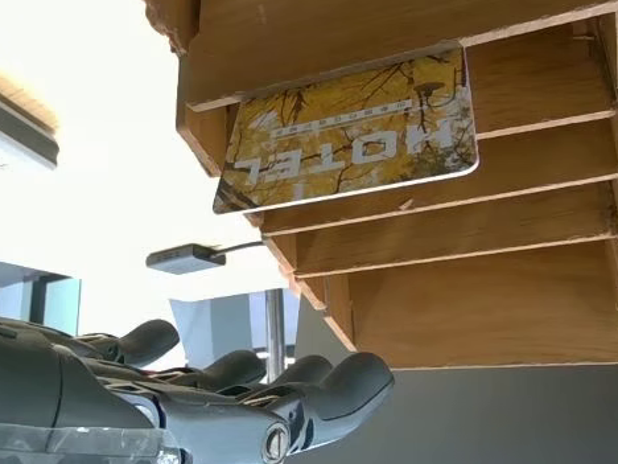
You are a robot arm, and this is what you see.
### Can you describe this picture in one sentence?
A dark robotic hand reaches out below a tiered wooden rack holding a hotel card with a yellow tree design, in a brightly lit room.

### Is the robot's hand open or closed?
Open, with fingers extended

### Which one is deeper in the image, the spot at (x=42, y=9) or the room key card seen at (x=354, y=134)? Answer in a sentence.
The more distant is the spot at (x=42, y=9).

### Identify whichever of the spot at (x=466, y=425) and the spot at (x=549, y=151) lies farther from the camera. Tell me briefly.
the spot at (x=466, y=425)

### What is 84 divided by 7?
12

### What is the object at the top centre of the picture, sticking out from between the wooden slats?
A hotel card

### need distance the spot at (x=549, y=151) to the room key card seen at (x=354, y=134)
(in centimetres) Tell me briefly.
Estimated: 7.0 cm.

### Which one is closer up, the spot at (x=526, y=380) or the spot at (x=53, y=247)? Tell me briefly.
Going with the spot at (x=526, y=380).

